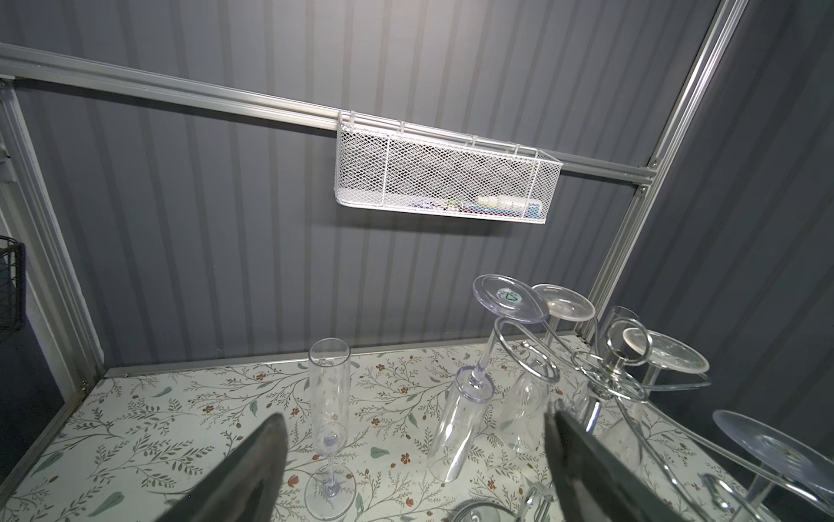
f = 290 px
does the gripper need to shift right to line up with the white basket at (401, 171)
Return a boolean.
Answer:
false
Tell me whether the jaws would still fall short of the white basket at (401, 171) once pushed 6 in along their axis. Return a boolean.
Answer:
true
